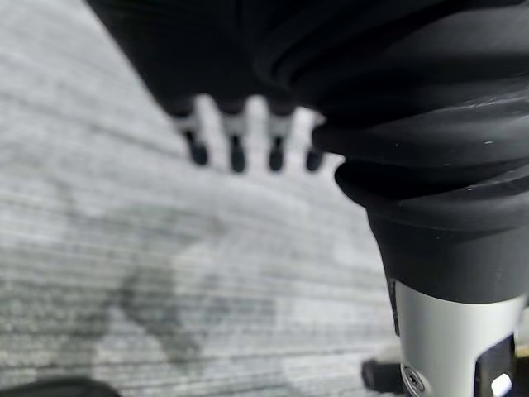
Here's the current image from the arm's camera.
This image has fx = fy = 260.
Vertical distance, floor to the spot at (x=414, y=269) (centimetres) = 22.7
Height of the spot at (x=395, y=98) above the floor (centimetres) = 25.6
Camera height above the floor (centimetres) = 27.4
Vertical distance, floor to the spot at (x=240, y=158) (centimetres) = 15.1
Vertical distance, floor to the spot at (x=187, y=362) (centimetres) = 0.0
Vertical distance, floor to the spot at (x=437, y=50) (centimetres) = 26.8
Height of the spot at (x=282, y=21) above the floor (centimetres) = 24.7
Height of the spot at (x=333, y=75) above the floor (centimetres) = 24.9
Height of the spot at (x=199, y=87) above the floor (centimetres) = 20.9
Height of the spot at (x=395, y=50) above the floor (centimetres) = 26.2
